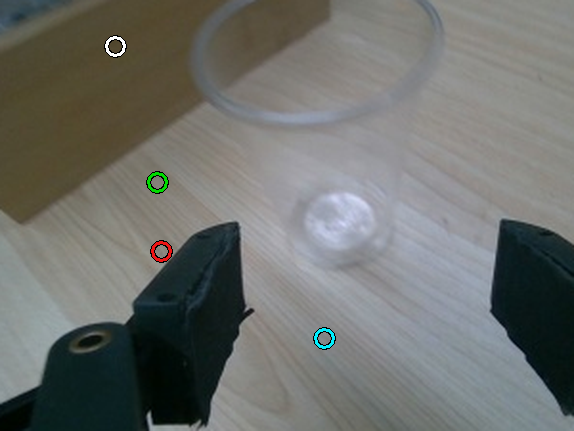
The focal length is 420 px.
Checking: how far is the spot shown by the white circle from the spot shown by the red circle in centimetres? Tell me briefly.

Roughly 9.9 cm in a straight line.

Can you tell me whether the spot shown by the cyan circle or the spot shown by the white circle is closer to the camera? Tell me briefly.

The spot shown by the cyan circle is closer to the camera.

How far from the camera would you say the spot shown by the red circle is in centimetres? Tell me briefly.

Somewhere near 19.9 cm.

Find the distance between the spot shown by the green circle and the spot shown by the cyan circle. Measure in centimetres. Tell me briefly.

Roughly 12.1 cm.

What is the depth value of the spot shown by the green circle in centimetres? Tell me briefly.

Depth: 22.5 cm.

